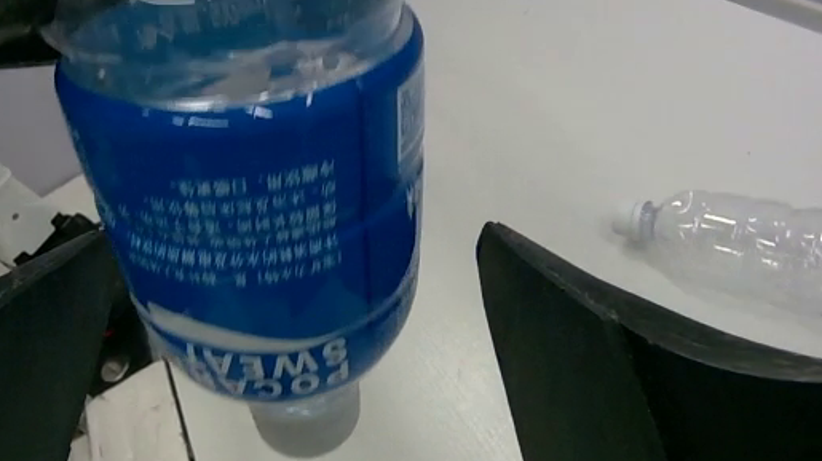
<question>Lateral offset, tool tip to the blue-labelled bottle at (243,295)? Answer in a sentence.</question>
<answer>The TCP must translate sideways to align with the blue-labelled bottle at (243,295), by 0.7 centimeters left.</answer>
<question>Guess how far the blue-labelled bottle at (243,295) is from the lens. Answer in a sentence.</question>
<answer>The z-distance from the camera to the blue-labelled bottle at (243,295) is 9.8 centimeters.</answer>
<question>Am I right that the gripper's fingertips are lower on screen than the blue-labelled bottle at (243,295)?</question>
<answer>No.</answer>
